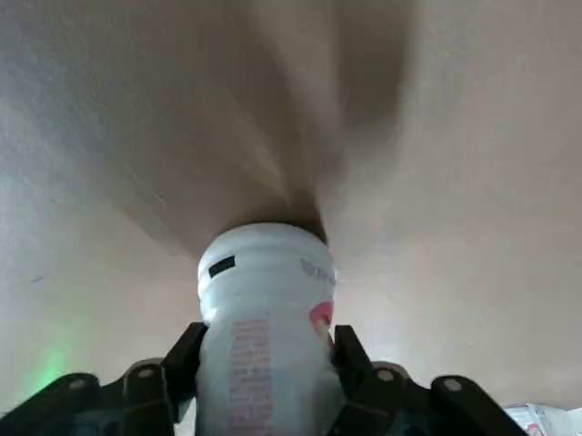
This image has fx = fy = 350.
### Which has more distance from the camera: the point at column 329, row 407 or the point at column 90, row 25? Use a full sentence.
Between the point at column 329, row 407 and the point at column 90, row 25, the one that lies farther from the camera is the point at column 329, row 407.

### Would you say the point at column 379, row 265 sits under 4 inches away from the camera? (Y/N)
N

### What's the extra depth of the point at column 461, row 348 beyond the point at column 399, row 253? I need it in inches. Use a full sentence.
Depth-wise, the point at column 461, row 348 exceeds the point at column 399, row 253 by 5.8 inches.

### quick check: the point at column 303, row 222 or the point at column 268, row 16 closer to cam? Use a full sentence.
Depth-wise, of the point at column 303, row 222 and the point at column 268, row 16, the nearer is the point at column 268, row 16.

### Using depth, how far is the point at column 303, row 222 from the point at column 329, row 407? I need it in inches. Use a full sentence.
The actual distance between the point at column 303, row 222 and the point at column 329, row 407 is close to 2.8 inches.

